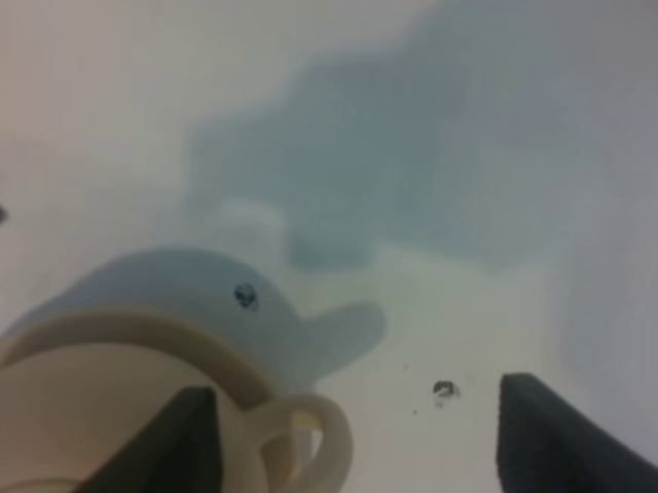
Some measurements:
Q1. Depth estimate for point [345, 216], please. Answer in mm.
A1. 192

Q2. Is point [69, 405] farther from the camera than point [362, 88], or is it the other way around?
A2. point [362, 88]

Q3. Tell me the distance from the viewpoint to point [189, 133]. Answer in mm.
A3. 185

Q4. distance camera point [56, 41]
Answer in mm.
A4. 178

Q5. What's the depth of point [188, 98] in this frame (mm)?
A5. 184

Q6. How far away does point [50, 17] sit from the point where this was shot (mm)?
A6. 177

